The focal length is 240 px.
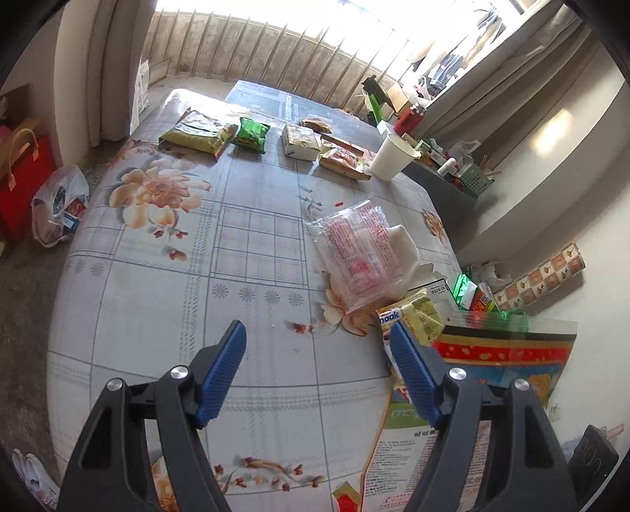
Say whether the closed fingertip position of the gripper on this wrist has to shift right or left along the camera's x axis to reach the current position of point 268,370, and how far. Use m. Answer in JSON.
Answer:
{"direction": "left", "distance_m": 0.040}

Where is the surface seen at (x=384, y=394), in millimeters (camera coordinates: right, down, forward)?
(73, 136, 224)

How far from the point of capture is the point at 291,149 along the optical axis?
1.155ft

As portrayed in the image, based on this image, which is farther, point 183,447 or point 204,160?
point 204,160

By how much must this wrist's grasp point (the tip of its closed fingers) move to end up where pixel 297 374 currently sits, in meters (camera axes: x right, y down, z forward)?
(-0.016, 0.062, 0.070)

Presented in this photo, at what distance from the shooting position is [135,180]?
21.7 centimetres

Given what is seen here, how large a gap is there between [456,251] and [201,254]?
146.2 centimetres

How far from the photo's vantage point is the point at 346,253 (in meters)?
0.280

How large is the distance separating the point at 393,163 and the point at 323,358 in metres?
0.378

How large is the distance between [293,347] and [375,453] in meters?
0.141

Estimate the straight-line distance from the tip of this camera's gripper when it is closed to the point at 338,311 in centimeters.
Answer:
12.7

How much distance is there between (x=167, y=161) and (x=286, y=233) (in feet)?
0.621

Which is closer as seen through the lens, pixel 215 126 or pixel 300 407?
pixel 300 407

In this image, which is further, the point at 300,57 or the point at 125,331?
the point at 300,57

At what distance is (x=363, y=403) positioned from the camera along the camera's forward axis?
21.0 cm

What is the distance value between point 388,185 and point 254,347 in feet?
1.343

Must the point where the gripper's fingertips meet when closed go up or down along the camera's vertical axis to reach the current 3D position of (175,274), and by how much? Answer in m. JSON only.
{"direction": "up", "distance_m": 0.027}

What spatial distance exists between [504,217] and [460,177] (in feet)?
1.180

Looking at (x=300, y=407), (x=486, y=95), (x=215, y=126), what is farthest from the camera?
(x=486, y=95)

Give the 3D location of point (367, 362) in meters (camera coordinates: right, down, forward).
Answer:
(0.055, 0.102, 0.237)

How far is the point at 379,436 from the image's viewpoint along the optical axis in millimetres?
195

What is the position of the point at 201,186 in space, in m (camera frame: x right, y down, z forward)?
(-0.137, -0.095, 0.259)

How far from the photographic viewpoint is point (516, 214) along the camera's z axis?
3.246 feet

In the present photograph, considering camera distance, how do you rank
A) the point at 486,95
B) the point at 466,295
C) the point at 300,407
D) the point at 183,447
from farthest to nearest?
the point at 486,95 > the point at 466,295 > the point at 300,407 > the point at 183,447

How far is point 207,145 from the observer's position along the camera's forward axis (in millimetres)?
278

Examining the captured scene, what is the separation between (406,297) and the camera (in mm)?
269

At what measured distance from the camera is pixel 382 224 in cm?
27.3
